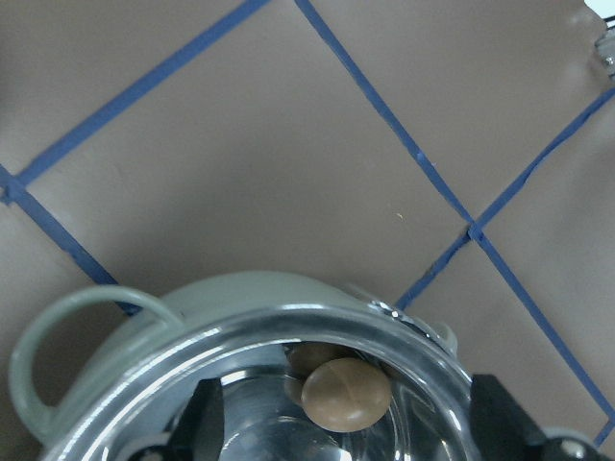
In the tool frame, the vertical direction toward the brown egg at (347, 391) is down.
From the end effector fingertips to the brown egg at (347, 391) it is 11.4 centimeters.
